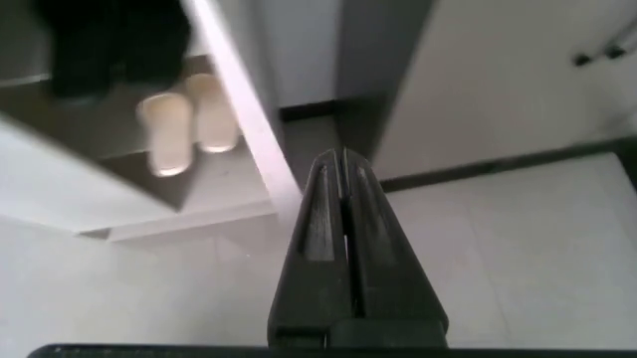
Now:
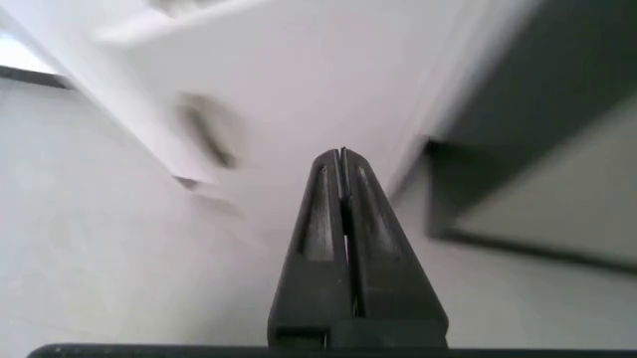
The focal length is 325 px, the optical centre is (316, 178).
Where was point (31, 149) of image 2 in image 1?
out of view
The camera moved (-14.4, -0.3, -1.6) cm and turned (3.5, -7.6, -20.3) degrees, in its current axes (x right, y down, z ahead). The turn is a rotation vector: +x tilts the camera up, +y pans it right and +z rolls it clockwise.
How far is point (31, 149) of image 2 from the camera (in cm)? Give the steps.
Match in image 1: out of view, so can't triangulate
Depth ≈ 99.5 cm
